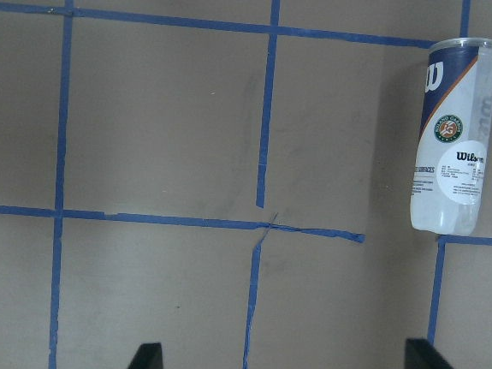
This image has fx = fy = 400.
To get the can @ (452, 141) straight ahead of the gripper, up or down in its camera view?
(A) up (B) down
A
How far ahead along the tool axis is the can @ (452, 141) from the TCP?
(A) 28.7 cm (B) 54.5 cm
A
Horizontal alignment with the can @ (452, 141) requires moving which way, left or right?
(A) left (B) right
B
